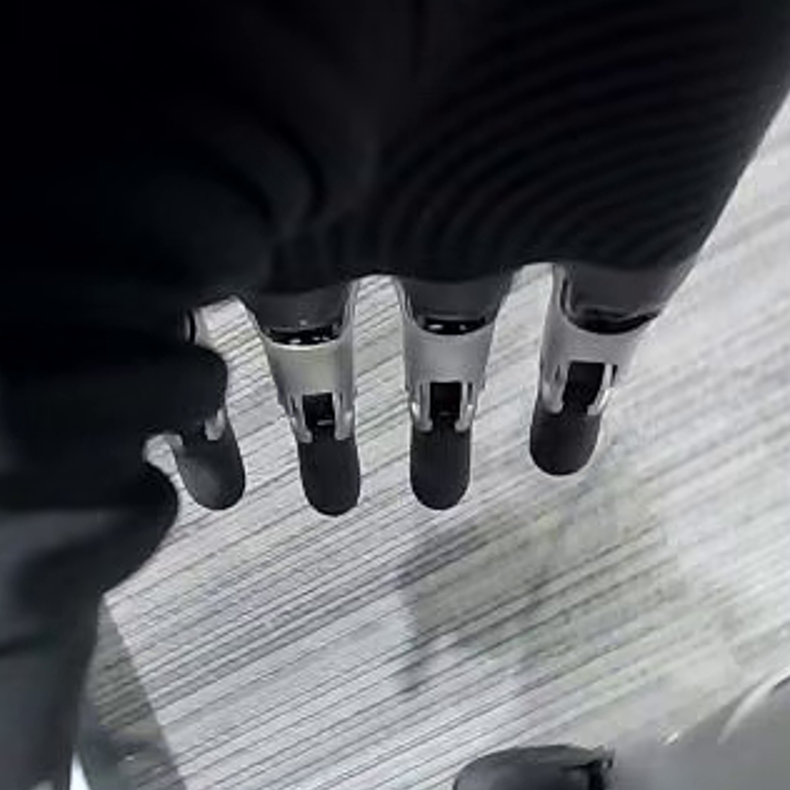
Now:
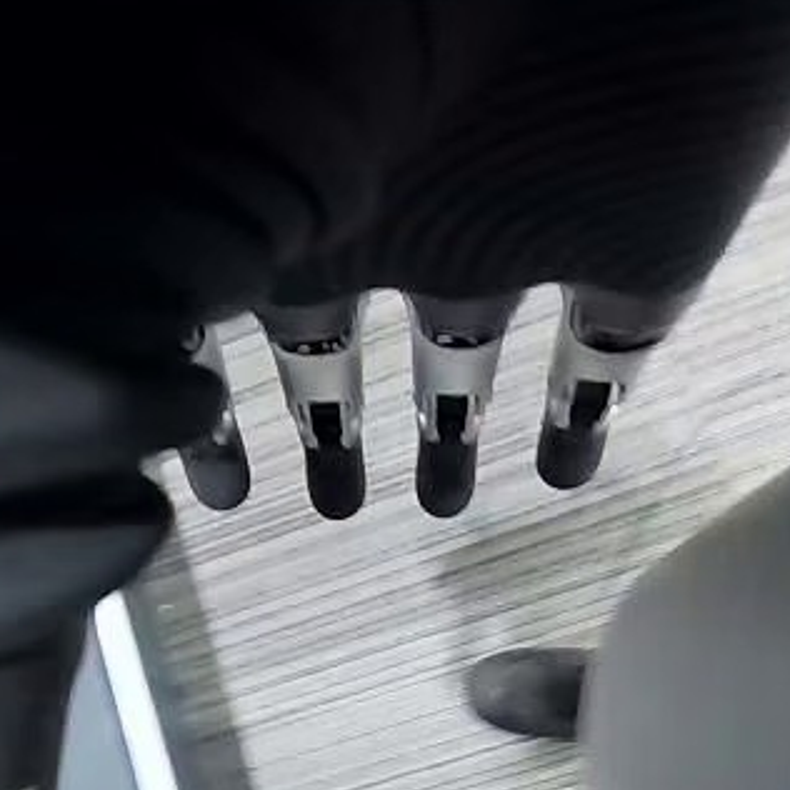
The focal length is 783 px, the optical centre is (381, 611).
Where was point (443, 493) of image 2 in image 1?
on the gripper
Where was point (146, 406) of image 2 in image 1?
on the gripper
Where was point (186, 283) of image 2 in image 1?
on the gripper
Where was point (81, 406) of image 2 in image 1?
on the gripper
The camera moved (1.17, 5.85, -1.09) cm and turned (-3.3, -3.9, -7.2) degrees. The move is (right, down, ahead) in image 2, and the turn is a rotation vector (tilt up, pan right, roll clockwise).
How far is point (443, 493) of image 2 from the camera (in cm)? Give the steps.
Same point in image 1: it moves with the camera, so can't triangulate
Estimated depth ≈ 24.0 cm
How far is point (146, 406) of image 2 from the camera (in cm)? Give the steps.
Same point in image 1: it moves with the camera, so can't triangulate
Estimated depth ≈ 6.0 cm
